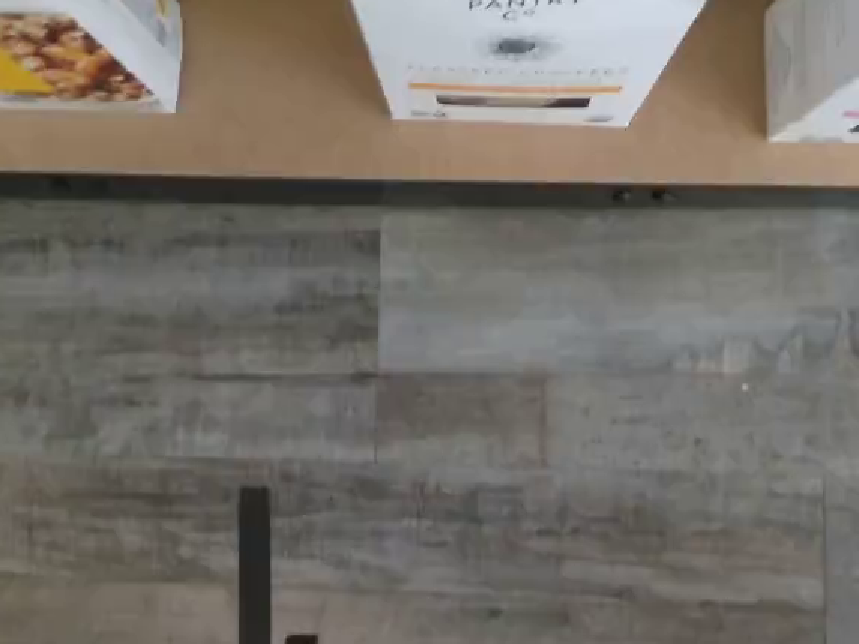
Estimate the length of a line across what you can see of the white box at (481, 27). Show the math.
Physical size ≈ 11.9 cm
Edges: (359, 27), (690, 27)
Size in the image = 690 - 359 = 331 px
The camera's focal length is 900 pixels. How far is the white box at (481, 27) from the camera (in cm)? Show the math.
Depth = focal length * physical size / size in the image = 900 * 11.9 / 331 = 32.4 cm
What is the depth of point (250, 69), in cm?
47.3
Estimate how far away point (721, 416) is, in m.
0.51
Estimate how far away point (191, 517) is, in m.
0.53
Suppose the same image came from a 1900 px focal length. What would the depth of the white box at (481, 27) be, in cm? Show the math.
Depth = focal length * physical size / size in the image = 1900 * 11.9 / 331 = 68.3 cm
